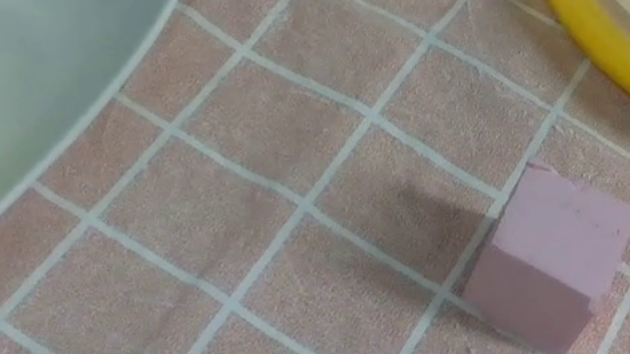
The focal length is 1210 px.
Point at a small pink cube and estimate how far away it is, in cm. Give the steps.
Position in the image: (539, 283)
Endpoints: (512, 337), (587, 187)
Size in pixels = sqrt((587 - 512)^2 + (337 - 187)^2) = 168 px
Real size: about 4.8 cm
Distance from the camera = focal length * real size / size in pixels = 1210 * 4.8 / 168 = 34.6 cm
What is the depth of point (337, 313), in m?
0.34
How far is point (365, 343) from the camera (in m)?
0.34
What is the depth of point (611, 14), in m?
0.42
